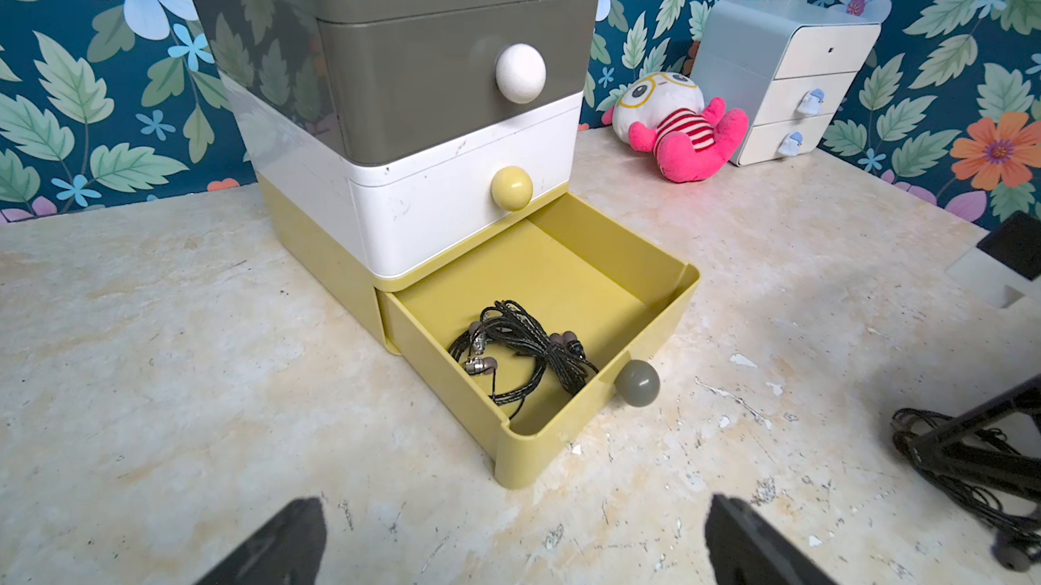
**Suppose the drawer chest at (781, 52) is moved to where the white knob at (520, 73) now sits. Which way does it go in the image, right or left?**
left

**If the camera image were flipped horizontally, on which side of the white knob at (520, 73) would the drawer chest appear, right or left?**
left

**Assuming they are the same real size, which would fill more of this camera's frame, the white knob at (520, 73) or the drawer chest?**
the white knob

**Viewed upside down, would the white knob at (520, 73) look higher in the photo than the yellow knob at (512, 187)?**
no

